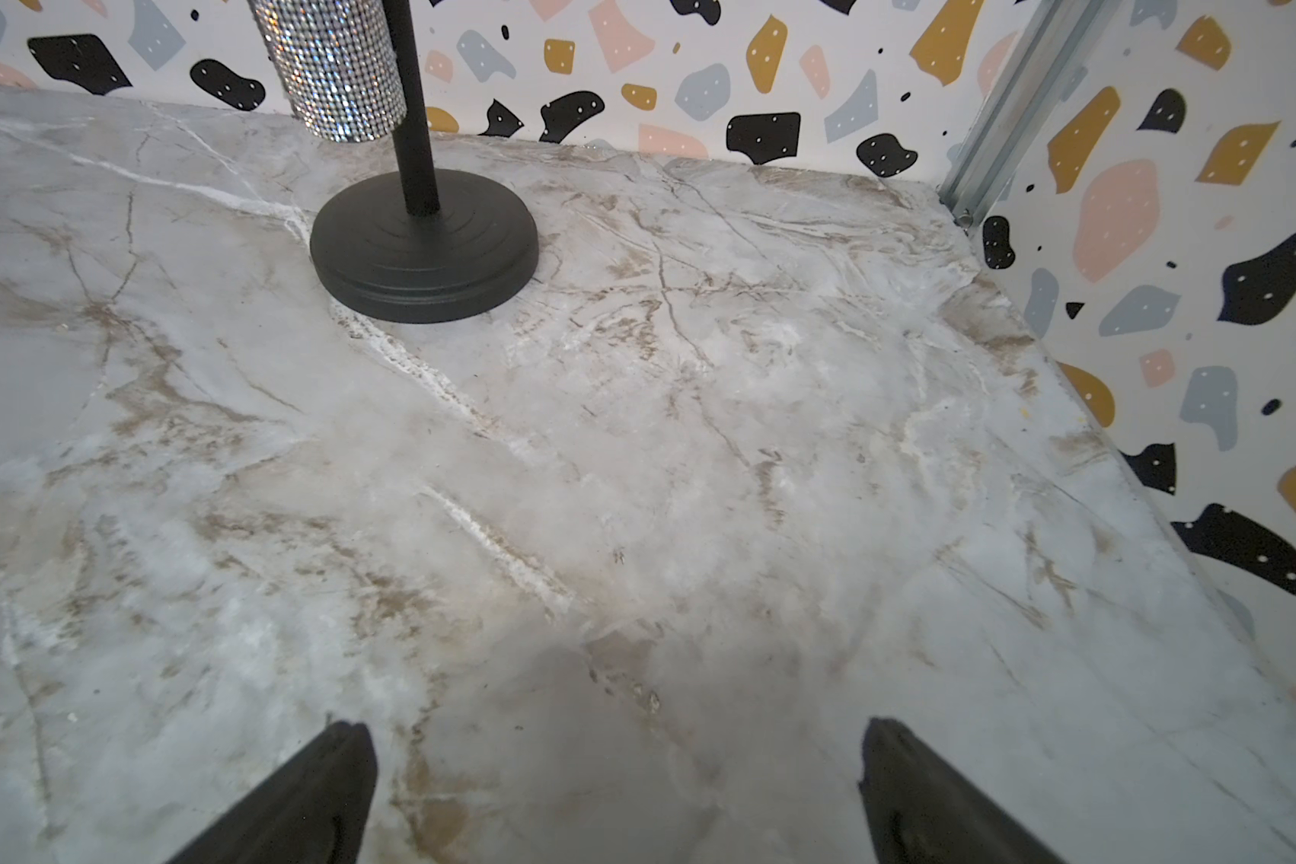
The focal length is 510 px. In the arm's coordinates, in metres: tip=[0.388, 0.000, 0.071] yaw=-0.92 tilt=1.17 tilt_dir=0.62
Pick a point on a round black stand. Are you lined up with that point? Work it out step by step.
Round black stand: pixel (424, 253)
Going straight down, the gripper lands at: (605, 801)
Gap right in the image ≈ -0.092 m
Gap up in the image ≈ 0.201 m
Image right, in the arm's axes = (cos(yaw), sin(yaw)) = (cos(-0.92), sin(-0.92)) = (0.606, -0.796)
Image up, in the arm's axes = (-sin(yaw), cos(yaw)) = (0.796, 0.606)
Move = gap right × image right + gap up × image up = -0.092 × (0.606, -0.796) + 0.201 × (0.796, 0.606) = (0.104, 0.195) m
Target = tip + move = (0.388, 0.000) + (0.104, 0.195) = (0.492, 0.195) m
Length of the move = √(0.104² + 0.195²) = 0.221 m
Lined up (within 0.02 m)? 0.221 ≥ 0.02, so no
